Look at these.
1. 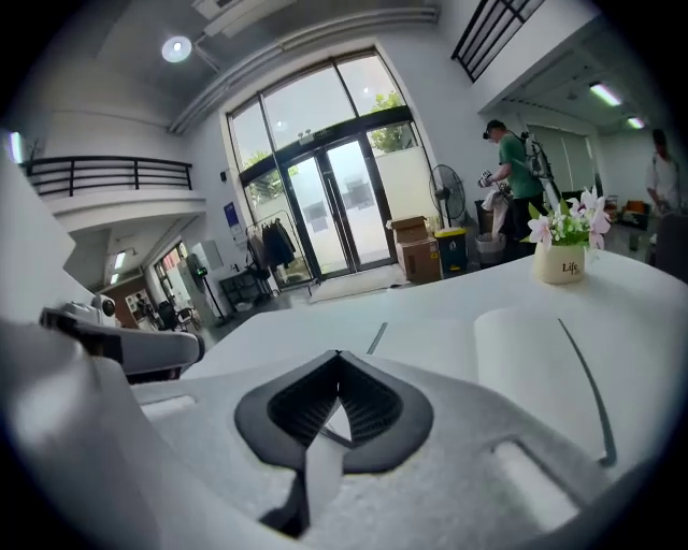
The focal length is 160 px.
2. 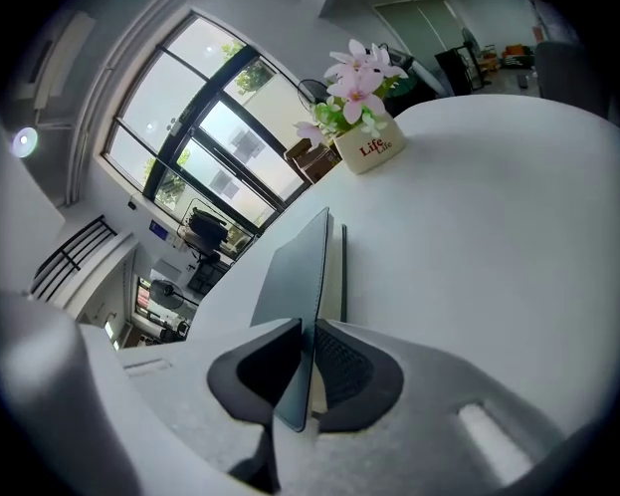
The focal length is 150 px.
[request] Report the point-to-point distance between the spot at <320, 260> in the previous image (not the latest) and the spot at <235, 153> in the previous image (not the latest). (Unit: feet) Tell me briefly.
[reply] approx 10.1 feet
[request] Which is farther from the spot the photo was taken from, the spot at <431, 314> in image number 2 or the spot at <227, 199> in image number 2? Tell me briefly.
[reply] It's the spot at <227, 199> in image number 2.
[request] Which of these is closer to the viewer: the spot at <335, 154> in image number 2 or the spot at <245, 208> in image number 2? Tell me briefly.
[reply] The spot at <335, 154> in image number 2.
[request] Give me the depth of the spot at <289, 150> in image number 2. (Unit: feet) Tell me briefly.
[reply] The camera is 6.8 feet from the spot at <289, 150> in image number 2.
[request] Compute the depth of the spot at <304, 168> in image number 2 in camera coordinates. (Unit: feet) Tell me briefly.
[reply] That's 6.8 feet.
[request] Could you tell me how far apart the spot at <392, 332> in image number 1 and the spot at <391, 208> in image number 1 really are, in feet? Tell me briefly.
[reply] 9.3 feet
